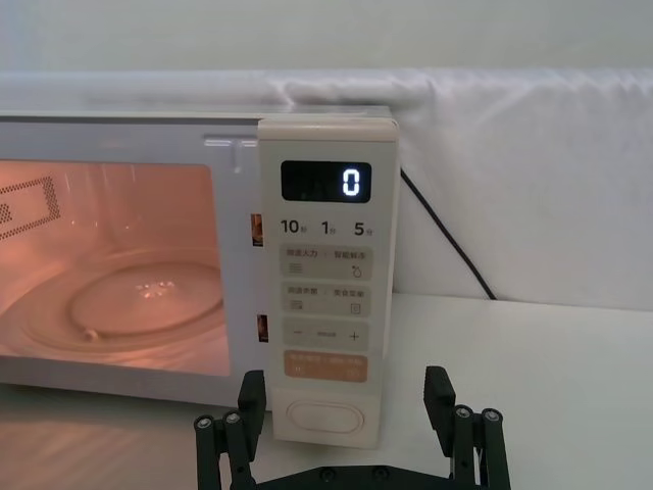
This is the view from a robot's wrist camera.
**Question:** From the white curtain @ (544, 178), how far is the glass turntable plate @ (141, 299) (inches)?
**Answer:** 18.9in

